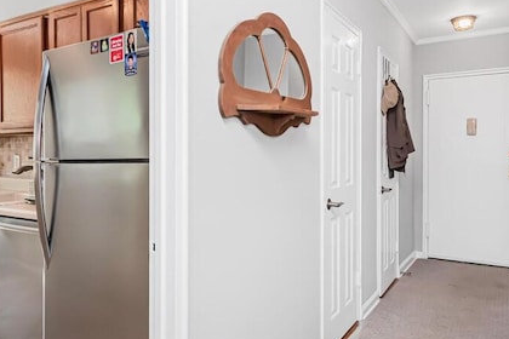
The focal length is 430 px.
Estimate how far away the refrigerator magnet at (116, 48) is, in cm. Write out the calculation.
Edge pixels: (116, 34), (117, 63)
True span ≈ 10.6 cm
Span in the image = sqrt((117 - 116)^2 + (63 - 34)^2) = 29 px
Depth = focal length * true span / span in the image = 430 * 10.6 / 29 = 157.2 cm
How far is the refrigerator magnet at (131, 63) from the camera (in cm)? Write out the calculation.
Edge pixels: (130, 52), (131, 76)
True span ≈ 8.5 cm
Span in the image = sqrt((131 - 130)^2 + (76 - 52)^2) = 24 px
Depth = focal length * true span / span in the image = 430 * 8.5 / 24 = 152.3 cm
